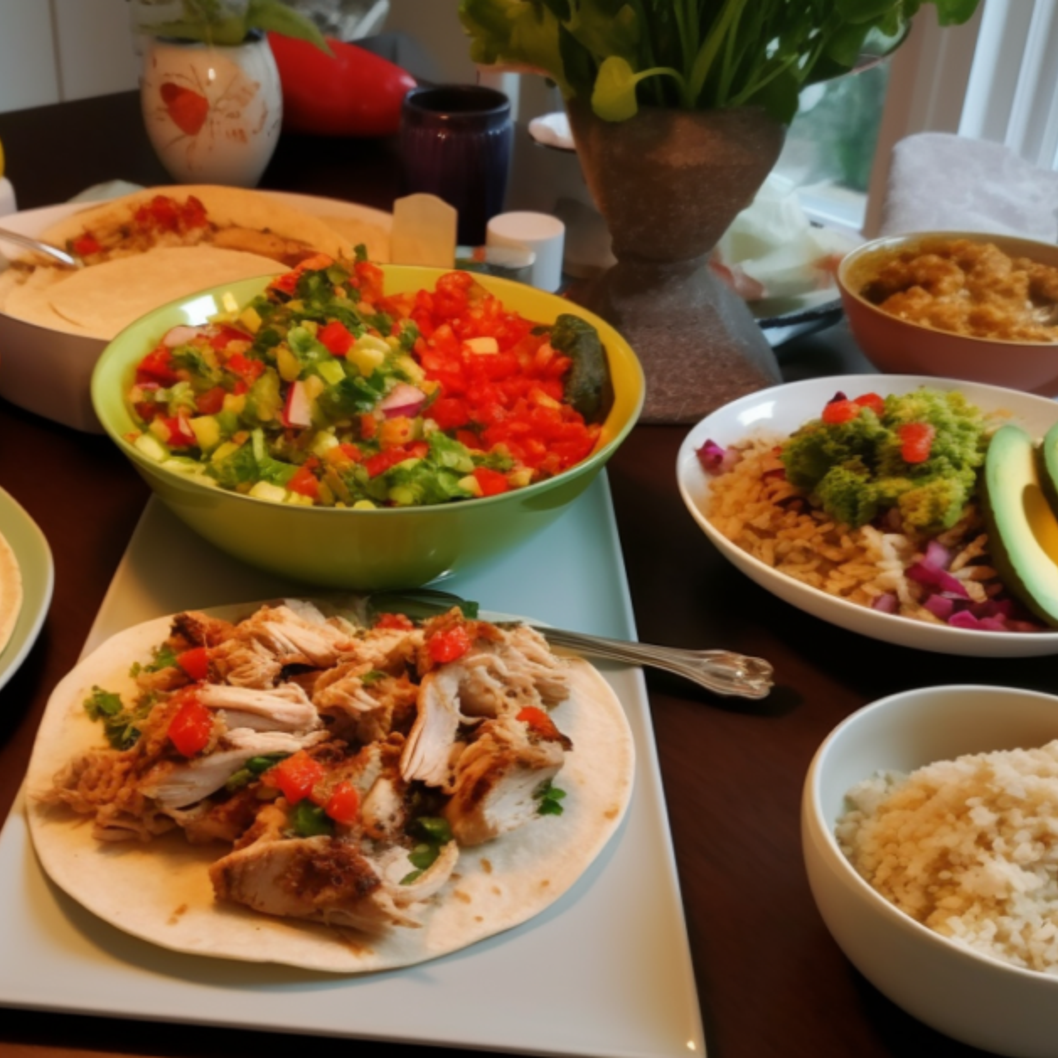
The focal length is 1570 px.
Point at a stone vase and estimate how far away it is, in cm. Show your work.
Pixel: (673, 248)
Edges: (662, 110), (696, 420)
Size in pixels = √((696 − 662)² + (420 − 110)²) = 312 px
Actual size ≈ 17.2 cm
Distance from the camera = focal length × actual size / size in pixels = 1570 × 17.2 / 312 = 86.6 cm
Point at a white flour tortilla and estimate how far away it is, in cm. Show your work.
Pixel: (241, 934)
Edges: (34, 838), (605, 843)
Size in pixels = √((605 − 34)² + (843 − 838)²) = 571 px
Actual size ≈ 21.0 cm
Distance from the camera = focal length × actual size / size in pixels = 1570 × 21.0 / 571 = 57.7 cm
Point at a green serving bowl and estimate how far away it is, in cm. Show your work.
Pixel: (344, 528)
Edges: (106, 432), (592, 472)
Size in pixels = √((592 − 106)² + (472 − 432)²) = 488 px
Actual size ≈ 21.1 cm
Distance from the camera = focal length × actual size / size in pixels = 1570 × 21.1 / 488 = 67.9 cm
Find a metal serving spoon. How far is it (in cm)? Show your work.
Pixel: (614, 649)
Edges: (378, 592), (772, 686)
Size in pixels = √((772 − 378)² + (686 − 592)²) = 405 px
Actual size ≈ 17.3 cm
Distance from the camera = focal length × actual size / size in pixels = 1570 × 17.3 / 405 = 67.1 cm
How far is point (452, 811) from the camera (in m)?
0.583
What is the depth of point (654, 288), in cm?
89.4
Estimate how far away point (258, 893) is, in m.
0.556
